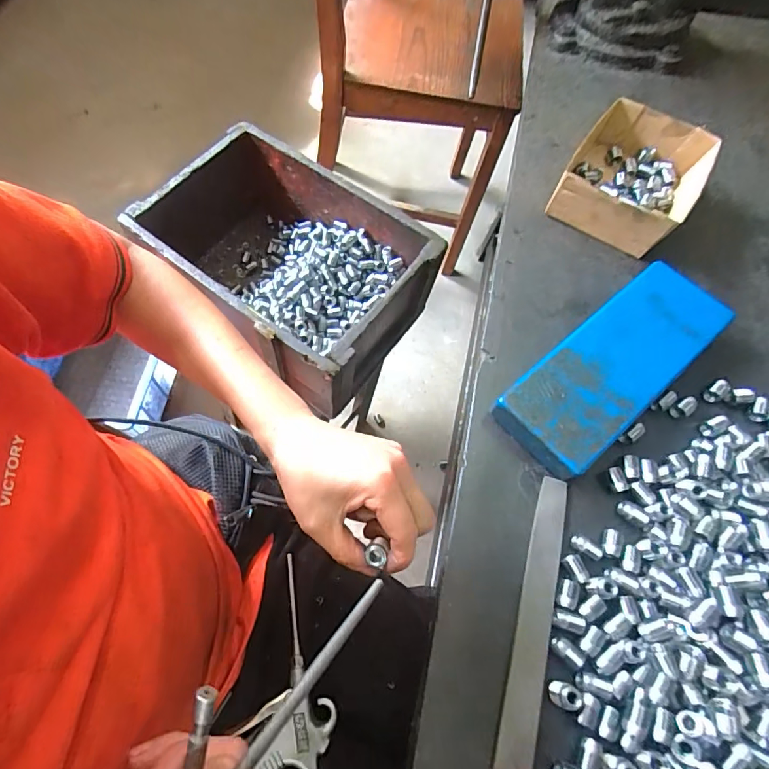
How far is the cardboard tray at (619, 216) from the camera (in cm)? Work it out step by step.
Edge pixels: (667, 115), (604, 243)
Physical span ≈ 16.0 cm
Span in the image = √((667 − 604)² + (243 − 115)²) = 143 px
Focal length ≈ 450 px
Depth = focal length × physical span / span in the image = 450 × 16.0 / 143 = 50.3 cm
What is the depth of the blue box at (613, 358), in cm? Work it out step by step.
Edge pixels: (693, 282), (525, 452)
Physical span ≈ 21.9 cm
Span in the image = √((693 − 525)² + (452 − 282)²) = 239 px
Depth = focal length × physical span / span in the image = 450 × 21.9 / 239 = 41.2 cm
